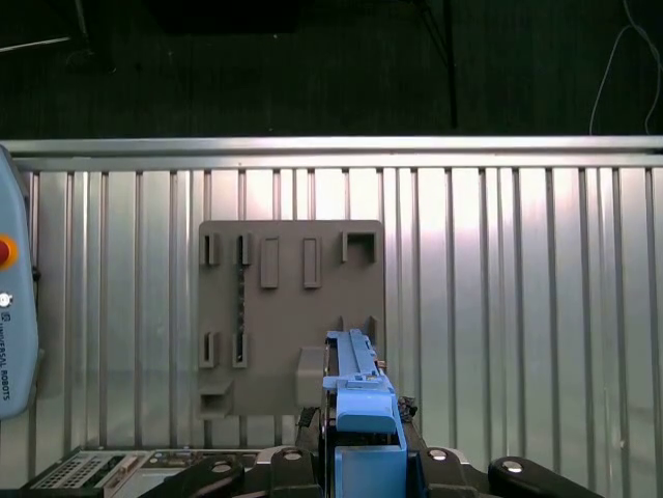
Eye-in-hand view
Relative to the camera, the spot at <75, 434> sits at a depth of 45.6 centimetres.
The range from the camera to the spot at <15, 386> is 41.9 centimetres.
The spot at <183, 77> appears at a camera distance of 129.3 centimetres.
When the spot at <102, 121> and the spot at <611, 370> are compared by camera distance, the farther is the spot at <102, 121>.
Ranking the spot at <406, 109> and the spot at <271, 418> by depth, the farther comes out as the spot at <406, 109>.
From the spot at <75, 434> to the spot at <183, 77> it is 114.7 centimetres.
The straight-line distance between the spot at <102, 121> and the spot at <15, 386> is 109.9 centimetres.
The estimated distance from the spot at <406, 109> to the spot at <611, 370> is 101.6 centimetres.
